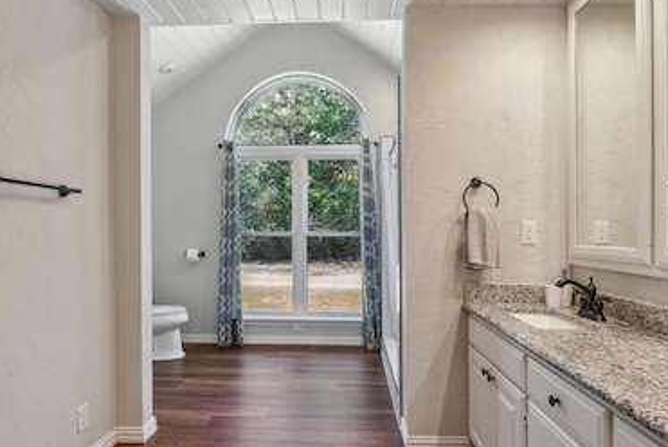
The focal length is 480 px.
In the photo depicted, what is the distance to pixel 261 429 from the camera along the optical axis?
105 inches

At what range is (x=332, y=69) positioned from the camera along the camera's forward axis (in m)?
5.05

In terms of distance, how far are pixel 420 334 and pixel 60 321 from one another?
1700 mm

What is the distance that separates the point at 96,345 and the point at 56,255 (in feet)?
1.77

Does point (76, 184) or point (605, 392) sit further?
point (76, 184)

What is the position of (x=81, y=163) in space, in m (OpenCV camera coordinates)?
(-1.19, -0.27, 2.29)

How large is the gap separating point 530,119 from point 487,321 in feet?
3.56

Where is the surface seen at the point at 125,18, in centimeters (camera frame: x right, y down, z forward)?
(-109, -105, 263)

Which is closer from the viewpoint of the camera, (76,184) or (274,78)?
(76,184)

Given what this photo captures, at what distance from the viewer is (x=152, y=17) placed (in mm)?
2669

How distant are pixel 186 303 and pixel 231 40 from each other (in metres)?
2.67

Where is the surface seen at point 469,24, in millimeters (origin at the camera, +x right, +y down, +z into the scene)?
(685, -991, 2568)

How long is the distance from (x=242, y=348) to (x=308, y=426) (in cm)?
213

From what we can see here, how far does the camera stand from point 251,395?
10.7ft

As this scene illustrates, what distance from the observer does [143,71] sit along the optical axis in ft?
8.70

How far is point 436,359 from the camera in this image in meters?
2.44

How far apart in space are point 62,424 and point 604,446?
2.11m

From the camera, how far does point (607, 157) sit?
7.00 feet

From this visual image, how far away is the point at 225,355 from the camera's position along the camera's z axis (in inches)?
173

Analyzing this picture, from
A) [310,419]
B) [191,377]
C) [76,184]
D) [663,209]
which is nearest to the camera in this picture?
[663,209]

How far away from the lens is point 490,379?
2.04 meters

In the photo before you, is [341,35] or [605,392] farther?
[341,35]

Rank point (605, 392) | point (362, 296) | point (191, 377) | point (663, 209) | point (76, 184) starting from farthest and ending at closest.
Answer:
point (362, 296)
point (191, 377)
point (76, 184)
point (663, 209)
point (605, 392)
